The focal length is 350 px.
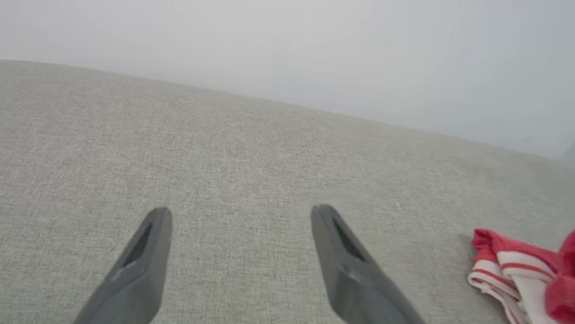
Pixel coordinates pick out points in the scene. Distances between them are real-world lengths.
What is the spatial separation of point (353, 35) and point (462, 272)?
1.305 feet

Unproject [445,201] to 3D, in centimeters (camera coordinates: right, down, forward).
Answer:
(13.0, 3.3, 31.2)

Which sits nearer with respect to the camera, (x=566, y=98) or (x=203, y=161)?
(x=203, y=161)

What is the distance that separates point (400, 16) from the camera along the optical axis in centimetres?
53.9

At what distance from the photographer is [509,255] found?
9.63 inches

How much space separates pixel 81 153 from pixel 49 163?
0.96 inches

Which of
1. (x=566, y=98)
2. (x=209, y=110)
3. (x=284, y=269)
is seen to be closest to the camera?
(x=284, y=269)

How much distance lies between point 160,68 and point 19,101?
260mm

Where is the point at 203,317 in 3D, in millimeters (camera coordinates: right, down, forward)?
(-44, 80, 176)

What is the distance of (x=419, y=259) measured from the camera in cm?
24.9

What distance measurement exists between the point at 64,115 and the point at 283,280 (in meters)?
0.235

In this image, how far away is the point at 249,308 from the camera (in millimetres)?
187

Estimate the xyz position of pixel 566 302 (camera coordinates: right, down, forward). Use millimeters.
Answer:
(149, 76, 201)

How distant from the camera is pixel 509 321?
0.230 meters

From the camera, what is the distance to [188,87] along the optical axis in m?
0.385

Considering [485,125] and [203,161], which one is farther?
[485,125]

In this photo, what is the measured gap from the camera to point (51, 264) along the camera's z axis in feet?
0.570

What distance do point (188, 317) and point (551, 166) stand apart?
0.460 m

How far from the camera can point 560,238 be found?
31.5 centimetres

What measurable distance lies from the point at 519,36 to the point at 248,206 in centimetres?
57.1

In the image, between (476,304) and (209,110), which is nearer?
(476,304)

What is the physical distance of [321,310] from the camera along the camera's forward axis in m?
0.198

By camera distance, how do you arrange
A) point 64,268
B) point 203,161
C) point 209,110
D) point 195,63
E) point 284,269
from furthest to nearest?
point 195,63
point 209,110
point 203,161
point 284,269
point 64,268
